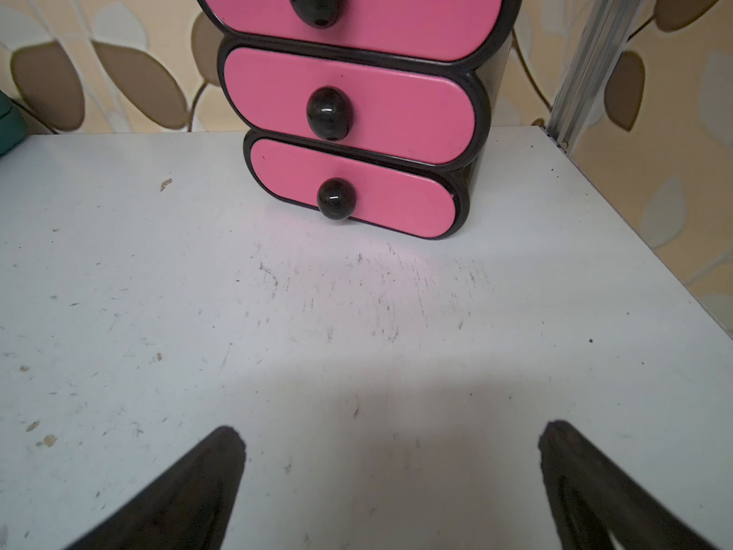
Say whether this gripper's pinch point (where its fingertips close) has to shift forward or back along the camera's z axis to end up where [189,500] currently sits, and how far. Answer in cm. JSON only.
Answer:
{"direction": "back", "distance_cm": 2.0}

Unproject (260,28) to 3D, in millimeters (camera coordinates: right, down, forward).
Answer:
(-62, -136, 184)

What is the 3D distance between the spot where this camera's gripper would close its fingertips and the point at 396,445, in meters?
0.078

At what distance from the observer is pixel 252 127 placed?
23.7 centimetres

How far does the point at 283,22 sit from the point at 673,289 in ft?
1.089

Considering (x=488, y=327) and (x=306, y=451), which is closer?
(x=306, y=451)

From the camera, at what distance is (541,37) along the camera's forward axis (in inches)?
14.11

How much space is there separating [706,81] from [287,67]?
348 millimetres

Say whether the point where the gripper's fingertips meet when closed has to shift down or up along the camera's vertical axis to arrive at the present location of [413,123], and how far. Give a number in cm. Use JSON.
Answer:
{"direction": "up", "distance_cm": 13.8}

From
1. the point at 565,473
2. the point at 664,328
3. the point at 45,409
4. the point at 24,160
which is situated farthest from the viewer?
the point at 24,160

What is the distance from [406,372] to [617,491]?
0.128m

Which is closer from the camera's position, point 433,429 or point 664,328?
point 433,429

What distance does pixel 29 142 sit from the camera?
38.4 centimetres

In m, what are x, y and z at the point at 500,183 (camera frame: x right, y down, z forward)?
(0.146, -0.092, 0.324)

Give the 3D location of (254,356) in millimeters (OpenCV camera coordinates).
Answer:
(-69, 47, 199)

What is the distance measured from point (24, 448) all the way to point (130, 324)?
0.072 m

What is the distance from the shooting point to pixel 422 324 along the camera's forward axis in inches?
8.29

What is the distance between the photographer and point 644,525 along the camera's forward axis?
57 mm

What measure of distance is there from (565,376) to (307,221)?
0.739 feet

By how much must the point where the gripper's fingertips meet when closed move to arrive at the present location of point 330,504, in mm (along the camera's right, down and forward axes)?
(-23, 53, 54)

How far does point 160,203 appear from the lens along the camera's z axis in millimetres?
301

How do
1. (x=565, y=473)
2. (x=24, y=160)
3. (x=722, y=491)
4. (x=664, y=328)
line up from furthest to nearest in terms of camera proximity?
(x=24, y=160)
(x=664, y=328)
(x=722, y=491)
(x=565, y=473)

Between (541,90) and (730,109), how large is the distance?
0.677ft

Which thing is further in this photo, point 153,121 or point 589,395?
point 153,121

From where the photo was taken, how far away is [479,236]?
0.266 m

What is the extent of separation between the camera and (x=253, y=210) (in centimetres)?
29.2

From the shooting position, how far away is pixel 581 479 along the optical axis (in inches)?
2.92
